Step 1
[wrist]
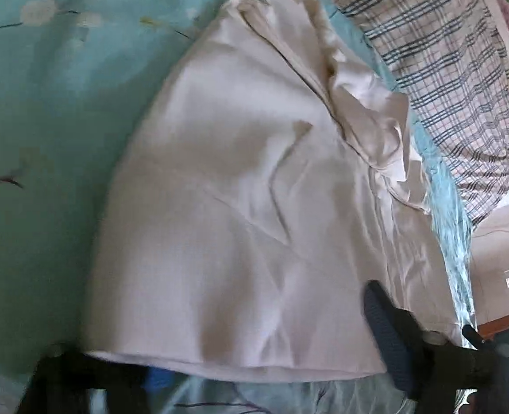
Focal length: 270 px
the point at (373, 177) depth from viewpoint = 35.8 cm.
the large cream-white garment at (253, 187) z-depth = 18.1 cm.
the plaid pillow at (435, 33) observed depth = 46.8 cm.
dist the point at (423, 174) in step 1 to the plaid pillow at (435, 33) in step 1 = 38.0 cm.
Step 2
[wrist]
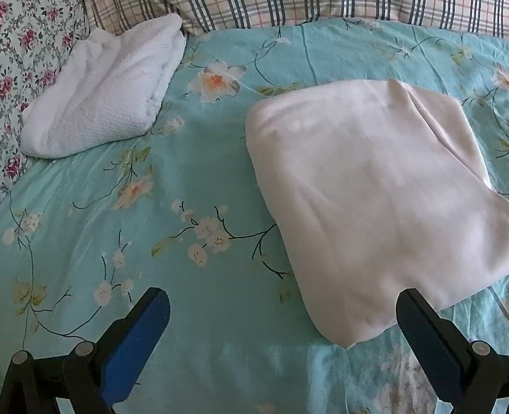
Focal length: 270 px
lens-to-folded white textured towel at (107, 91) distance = 39.9 cm.
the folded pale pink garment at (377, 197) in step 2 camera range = 20.9 cm.
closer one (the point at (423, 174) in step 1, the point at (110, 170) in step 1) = The point at (110, 170) in step 1.
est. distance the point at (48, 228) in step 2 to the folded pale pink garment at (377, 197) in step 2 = 44.0 cm.
